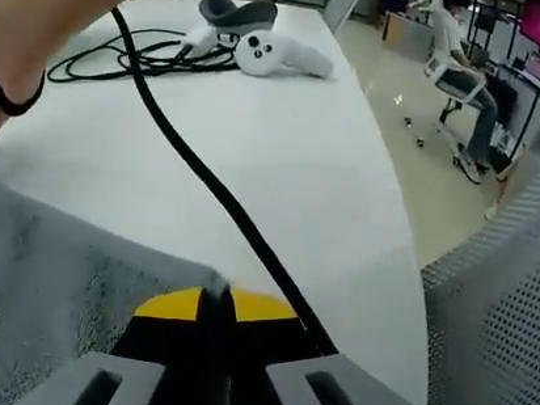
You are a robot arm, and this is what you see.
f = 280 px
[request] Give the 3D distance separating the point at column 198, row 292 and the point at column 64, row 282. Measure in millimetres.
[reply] 77 millimetres.
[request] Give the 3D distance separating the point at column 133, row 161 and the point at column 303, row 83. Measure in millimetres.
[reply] 247 millimetres.
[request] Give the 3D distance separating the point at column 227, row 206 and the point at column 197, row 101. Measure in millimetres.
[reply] 151 millimetres.
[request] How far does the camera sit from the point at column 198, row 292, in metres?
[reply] 0.105 metres.
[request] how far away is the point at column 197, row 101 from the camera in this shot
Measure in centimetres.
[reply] 26.4 centimetres.
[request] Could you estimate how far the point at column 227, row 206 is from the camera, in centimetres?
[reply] 16.7 centimetres.
